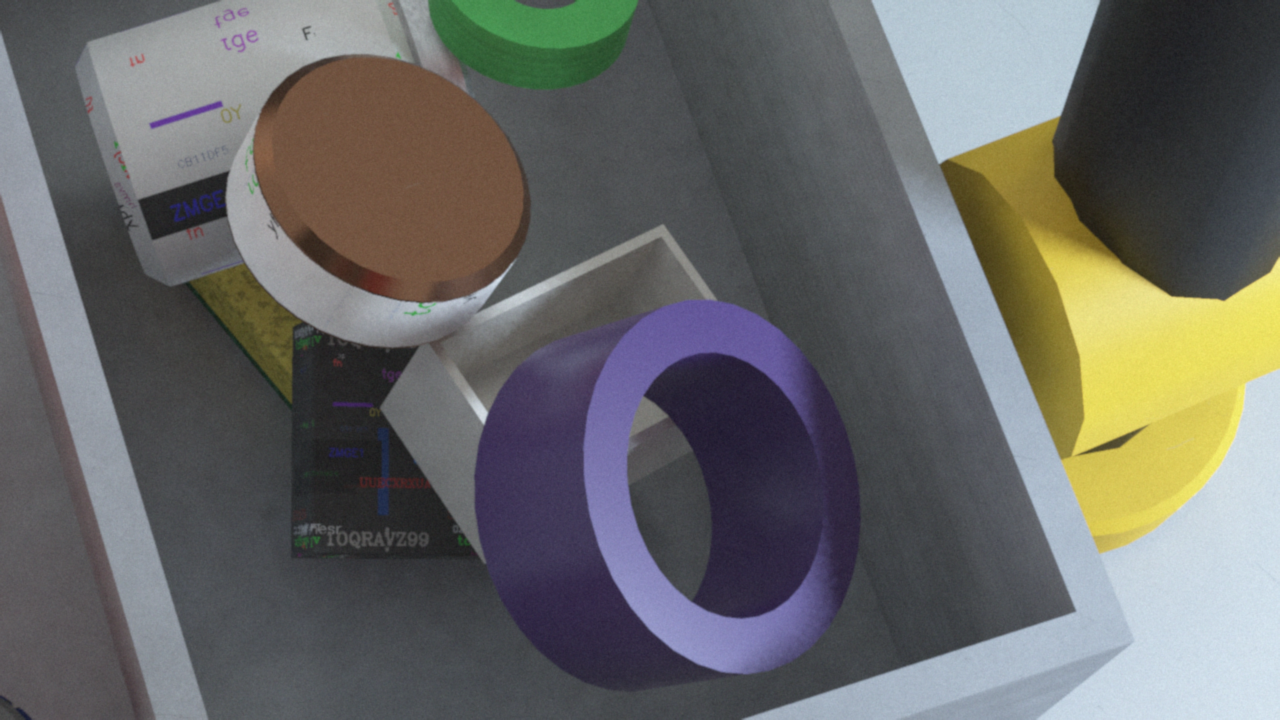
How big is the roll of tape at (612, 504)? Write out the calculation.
Physical size ≈ 11.6 cm
Edges: (478, 527), (854, 464)
Size in the image = √((854 − 478)² + (527 − 464)²) = 381 px
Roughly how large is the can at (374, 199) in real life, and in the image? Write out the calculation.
Physical size ≈ 8.3 cm
Edges: (252, 127), (502, 276)
Size in the image = √((502 − 252)² + (276 − 127)²) = 291 px
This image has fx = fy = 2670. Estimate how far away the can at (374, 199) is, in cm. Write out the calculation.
Distance = focal length × physical size / size in the image = 2670 × 8.3 / 291 = 76.2 cm
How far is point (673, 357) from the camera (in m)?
0.749
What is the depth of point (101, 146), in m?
0.810
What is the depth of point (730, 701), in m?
0.889
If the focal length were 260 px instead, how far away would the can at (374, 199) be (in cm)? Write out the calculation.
Distance = focal length × physical size / size in the image = 260 × 8.3 / 291 = 7.4 cm
